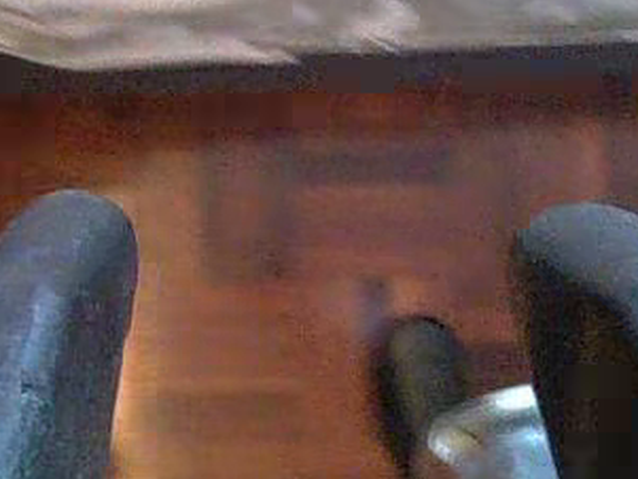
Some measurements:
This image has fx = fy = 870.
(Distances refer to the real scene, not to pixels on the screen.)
the point at (530, 302) distance from the point at (327, 39):
14.0 inches
depth of the point at (327, 39):
17.3 inches
lens-to-point at (164, 164) distance:
26.3 inches
